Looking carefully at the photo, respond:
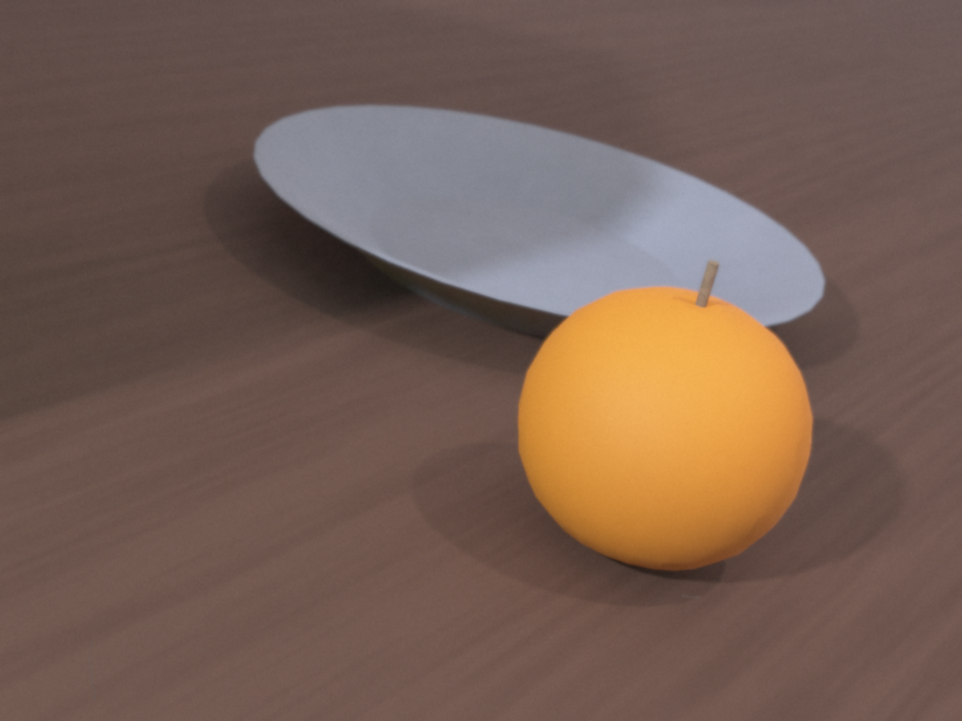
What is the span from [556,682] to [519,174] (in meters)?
0.30

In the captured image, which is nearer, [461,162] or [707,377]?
[707,377]

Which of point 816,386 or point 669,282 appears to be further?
point 669,282

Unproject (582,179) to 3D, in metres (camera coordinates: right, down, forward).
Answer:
(0.037, -0.066, 0.583)

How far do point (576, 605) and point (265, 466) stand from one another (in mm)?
78

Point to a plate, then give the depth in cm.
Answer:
(525, 215), 55.9 cm

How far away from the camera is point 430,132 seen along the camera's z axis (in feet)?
1.89

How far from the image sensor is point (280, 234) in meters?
0.50

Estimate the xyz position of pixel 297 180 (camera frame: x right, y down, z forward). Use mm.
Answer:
(-57, -56, 498)

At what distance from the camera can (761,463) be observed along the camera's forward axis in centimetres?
33.3

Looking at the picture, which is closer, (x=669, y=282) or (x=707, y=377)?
(x=707, y=377)

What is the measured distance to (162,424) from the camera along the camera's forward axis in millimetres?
371

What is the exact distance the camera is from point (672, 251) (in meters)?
0.55

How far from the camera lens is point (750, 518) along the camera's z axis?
1.109ft

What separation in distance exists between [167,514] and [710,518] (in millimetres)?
113

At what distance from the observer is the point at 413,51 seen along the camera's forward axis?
0.76 metres

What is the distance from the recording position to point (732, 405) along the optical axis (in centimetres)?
33.0
